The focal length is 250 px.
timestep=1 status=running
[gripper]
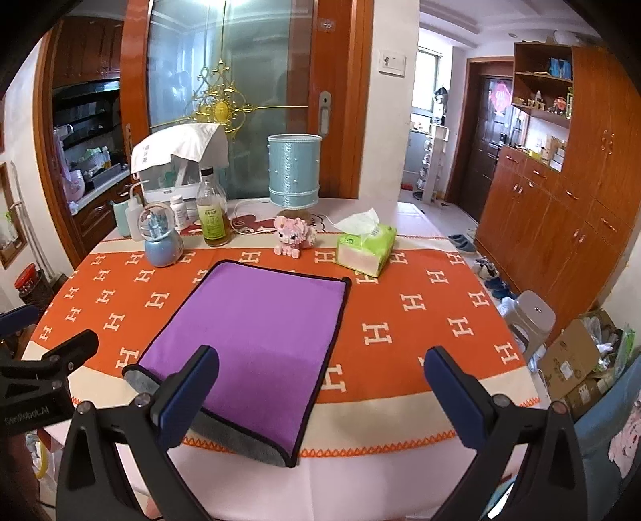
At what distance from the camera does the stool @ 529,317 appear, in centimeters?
85
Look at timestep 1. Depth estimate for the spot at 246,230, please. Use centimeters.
65
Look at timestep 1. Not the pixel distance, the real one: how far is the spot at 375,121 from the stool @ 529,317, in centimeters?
110
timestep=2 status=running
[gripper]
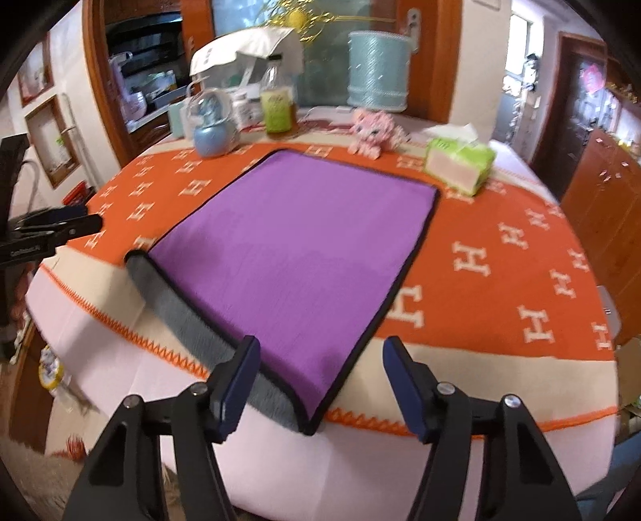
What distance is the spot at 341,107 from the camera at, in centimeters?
62
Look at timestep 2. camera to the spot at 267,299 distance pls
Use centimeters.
22
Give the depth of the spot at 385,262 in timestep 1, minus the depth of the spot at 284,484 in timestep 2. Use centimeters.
41
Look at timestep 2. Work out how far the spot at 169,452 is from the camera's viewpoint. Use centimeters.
14
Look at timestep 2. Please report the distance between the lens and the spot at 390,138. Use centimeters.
38
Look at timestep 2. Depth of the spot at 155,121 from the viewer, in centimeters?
111
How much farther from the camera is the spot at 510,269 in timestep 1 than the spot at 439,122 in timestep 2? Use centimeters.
100
